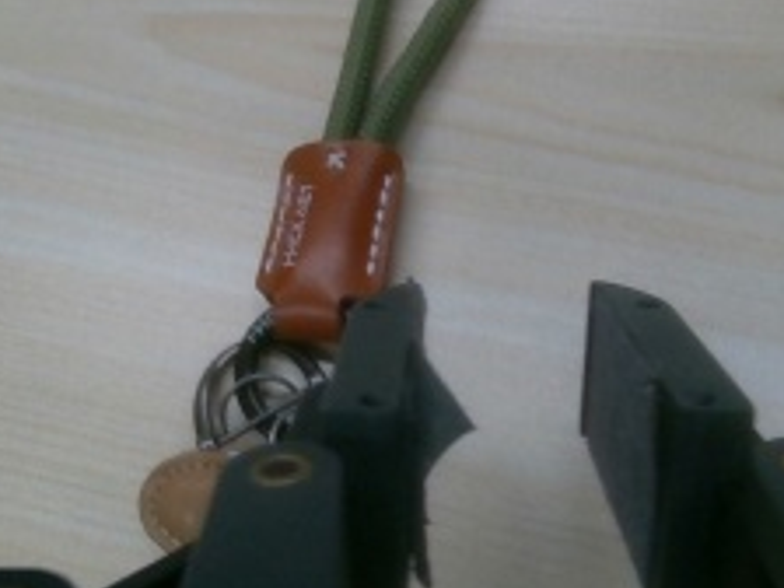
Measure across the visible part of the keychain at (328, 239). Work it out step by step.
Physical size ≈ 2.4 cm
Endpoints: (275, 217), (391, 267)
Apparent size = √((391 − 275)² + (267 − 217)²) = 126 px
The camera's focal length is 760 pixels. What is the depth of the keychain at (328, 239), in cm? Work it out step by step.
Depth = focal length × physical size ÷ apparent size = 760 × 2.4 ÷ 126 = 14.5 cm
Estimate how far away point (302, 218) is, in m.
0.145
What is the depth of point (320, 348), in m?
0.143
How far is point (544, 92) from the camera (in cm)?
16.3
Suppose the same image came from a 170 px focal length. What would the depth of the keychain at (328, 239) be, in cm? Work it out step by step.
Depth = focal length × physical size ÷ apparent size = 170 × 2.4 ÷ 126 = 3.2 cm
